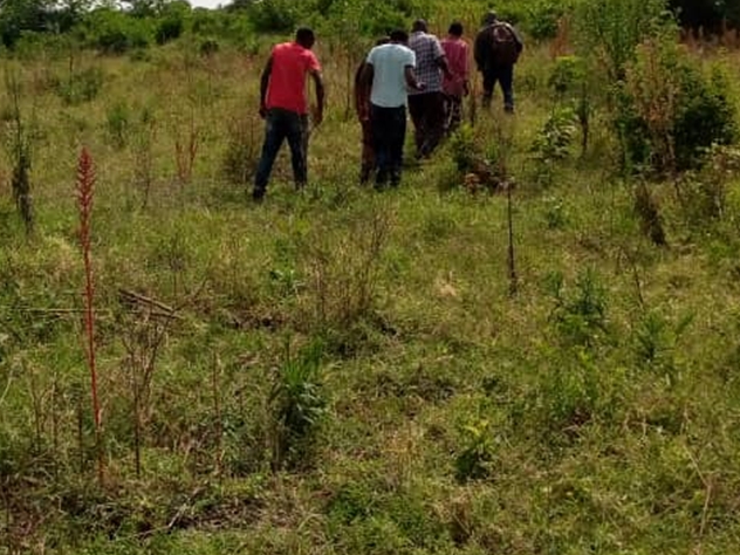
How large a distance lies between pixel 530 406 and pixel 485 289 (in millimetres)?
1781

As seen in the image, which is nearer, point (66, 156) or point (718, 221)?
point (718, 221)

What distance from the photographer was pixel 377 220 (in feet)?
24.2

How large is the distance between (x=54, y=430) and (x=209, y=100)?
416 inches

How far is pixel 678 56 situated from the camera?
9952 millimetres

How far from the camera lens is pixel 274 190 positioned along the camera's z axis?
9.77 metres

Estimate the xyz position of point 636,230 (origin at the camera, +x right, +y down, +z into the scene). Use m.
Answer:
(1.89, -0.35, 8.02)

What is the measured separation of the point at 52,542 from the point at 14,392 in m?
1.36

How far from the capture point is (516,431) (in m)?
4.89

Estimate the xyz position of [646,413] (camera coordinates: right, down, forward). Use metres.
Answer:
(1.21, 0.58, 5.03)

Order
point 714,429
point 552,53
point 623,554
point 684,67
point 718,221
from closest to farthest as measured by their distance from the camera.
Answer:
point 623,554 < point 714,429 < point 718,221 < point 684,67 < point 552,53

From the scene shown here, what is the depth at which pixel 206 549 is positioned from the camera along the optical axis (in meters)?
3.89

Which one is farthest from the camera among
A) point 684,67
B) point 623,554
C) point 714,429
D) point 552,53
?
point 552,53

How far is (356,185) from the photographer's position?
9974 millimetres

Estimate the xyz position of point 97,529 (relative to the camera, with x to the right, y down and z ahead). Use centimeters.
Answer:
(-98, 90, 402)

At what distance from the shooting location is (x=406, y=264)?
7.26 meters

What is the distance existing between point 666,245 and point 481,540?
13.7 ft

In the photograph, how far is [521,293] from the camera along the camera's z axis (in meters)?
6.70

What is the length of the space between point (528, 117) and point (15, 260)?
26.0ft

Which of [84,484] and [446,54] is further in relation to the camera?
[446,54]

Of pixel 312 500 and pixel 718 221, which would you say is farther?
pixel 718 221

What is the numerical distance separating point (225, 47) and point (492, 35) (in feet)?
28.6

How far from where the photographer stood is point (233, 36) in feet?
71.5
